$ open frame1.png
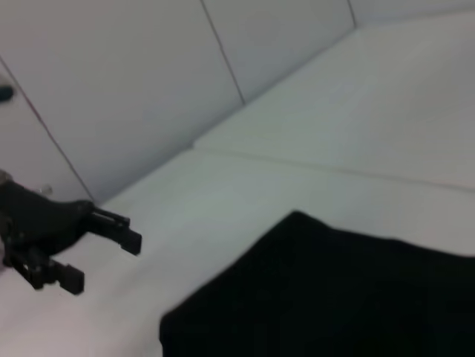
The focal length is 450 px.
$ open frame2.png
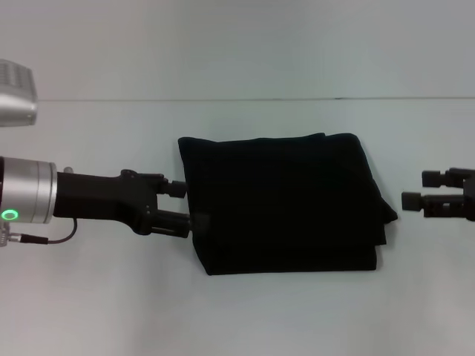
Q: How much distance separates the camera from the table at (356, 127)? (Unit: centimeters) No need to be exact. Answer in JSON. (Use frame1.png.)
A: {"result_cm": 70}
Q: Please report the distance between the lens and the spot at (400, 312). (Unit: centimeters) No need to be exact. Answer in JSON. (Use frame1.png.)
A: {"result_cm": 37}
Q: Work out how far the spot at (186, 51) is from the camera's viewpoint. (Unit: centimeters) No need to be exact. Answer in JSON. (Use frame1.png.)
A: {"result_cm": 94}
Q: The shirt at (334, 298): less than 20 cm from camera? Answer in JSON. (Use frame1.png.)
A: {"result": false}
